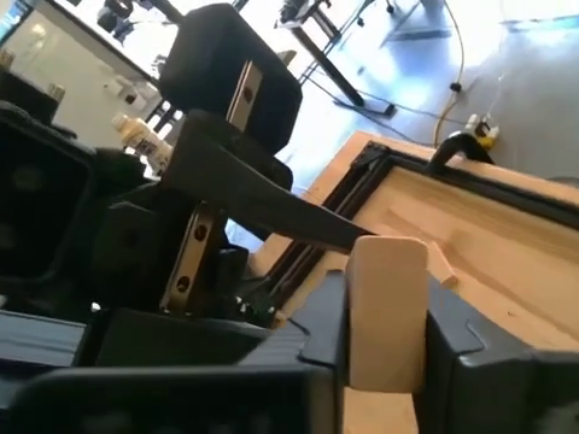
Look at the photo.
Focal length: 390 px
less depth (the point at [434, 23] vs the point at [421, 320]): the point at [421, 320]
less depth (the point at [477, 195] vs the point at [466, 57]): the point at [477, 195]
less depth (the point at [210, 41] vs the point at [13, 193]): the point at [13, 193]
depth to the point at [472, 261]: 43.4 cm
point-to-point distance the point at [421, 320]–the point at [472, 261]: 40.7 cm
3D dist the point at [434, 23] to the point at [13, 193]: 310.6 cm
